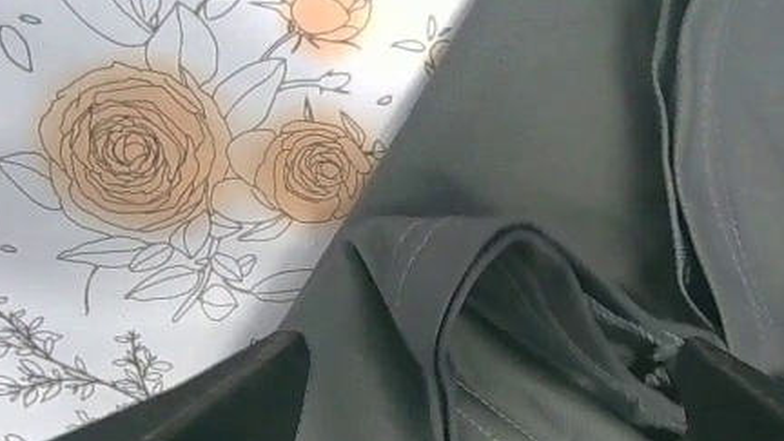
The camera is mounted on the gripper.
How far is it, along the gripper's heading, from the fingertips to the grey t-shirt at (527, 423)? 0.014 m
Gripper aimed at the grey t-shirt at (527, 423), within 0.05 m? no
